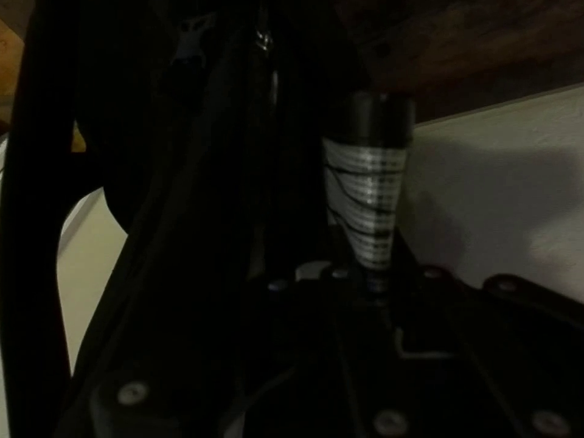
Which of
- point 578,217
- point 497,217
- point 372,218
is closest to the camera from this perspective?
point 372,218

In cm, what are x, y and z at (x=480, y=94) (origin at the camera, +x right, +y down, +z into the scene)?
(16.8, -11.1, 40.3)

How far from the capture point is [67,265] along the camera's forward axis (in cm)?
78.6

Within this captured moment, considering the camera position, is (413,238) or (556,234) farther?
(413,238)

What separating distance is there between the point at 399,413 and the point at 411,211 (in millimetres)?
365

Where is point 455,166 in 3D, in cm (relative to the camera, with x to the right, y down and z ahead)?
(15.1, -4.9, 41.6)

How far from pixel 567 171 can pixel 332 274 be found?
0.311 meters

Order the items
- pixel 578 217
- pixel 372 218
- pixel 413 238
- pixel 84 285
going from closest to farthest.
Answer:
pixel 372 218 → pixel 578 217 → pixel 413 238 → pixel 84 285

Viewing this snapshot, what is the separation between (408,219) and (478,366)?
34.1 cm

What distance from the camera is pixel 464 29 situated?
0.360 metres

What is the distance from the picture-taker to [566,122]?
377mm

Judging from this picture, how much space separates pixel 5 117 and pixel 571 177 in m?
2.309

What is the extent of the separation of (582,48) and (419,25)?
12.3 centimetres

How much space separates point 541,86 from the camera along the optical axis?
380 millimetres

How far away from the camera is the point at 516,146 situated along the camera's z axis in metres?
0.392

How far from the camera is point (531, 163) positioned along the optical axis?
0.377 metres

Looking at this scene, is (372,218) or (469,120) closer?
(372,218)

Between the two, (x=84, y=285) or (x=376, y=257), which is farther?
(x=84, y=285)

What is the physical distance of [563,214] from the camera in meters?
0.341

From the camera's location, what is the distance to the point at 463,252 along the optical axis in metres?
0.369

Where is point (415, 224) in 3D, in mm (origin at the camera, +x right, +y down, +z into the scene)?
(113, 5, 411)

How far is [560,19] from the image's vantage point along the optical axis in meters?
0.335

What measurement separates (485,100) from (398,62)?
0.284 feet
